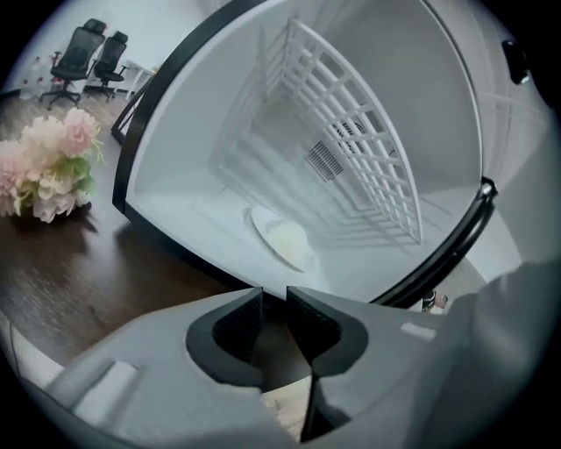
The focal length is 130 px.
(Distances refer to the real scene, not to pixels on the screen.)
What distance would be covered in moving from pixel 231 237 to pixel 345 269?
0.852 ft

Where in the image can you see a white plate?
(281, 238)

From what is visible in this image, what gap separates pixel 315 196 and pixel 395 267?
0.769ft

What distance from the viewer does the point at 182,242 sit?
0.371ft

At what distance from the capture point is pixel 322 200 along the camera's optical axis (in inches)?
12.77

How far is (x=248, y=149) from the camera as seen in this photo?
254 mm

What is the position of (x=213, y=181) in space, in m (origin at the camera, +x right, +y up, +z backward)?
(-0.116, 0.073, -0.214)

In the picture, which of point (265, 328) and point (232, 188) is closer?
point (265, 328)

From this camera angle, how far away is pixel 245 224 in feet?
0.679

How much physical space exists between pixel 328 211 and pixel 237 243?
10.23 inches

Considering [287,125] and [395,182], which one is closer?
[395,182]

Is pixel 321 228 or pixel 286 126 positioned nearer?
pixel 286 126

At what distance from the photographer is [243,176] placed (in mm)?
279

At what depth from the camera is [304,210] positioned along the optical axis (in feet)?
1.097

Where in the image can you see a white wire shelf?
(351, 148)

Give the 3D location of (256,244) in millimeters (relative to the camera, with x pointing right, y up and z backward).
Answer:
(-34, -31, -193)

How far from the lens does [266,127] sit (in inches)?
9.24

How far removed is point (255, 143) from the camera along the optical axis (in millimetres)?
249

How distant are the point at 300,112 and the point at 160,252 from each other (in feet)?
1.096
